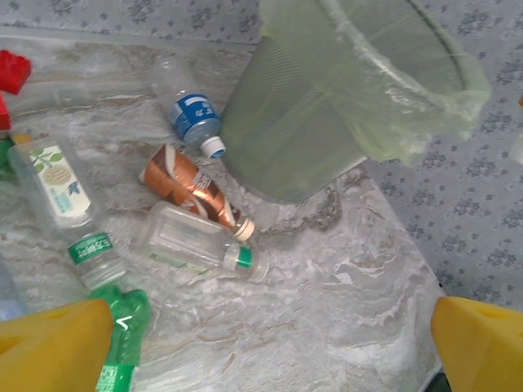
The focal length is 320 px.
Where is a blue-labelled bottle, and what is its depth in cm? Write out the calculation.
Position in the image: (194, 118)
Opposite edges: (158, 59), (216, 157)
Span in pixels = √((216 − 158)² + (157 − 59)²) = 114 px
True span ≈ 17.2 cm
Distance from the camera = focal length × true span ÷ span in pixels = 320 × 17.2 ÷ 114 = 48.3 cm
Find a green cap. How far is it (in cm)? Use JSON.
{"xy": [244, 257], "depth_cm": 40.3}
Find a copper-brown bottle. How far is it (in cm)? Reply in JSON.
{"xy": [183, 181], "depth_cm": 39.4}
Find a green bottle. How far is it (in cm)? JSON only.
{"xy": [123, 347], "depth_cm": 28.3}
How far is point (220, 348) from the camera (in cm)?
37.8
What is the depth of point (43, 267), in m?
0.328
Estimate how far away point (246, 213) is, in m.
0.490
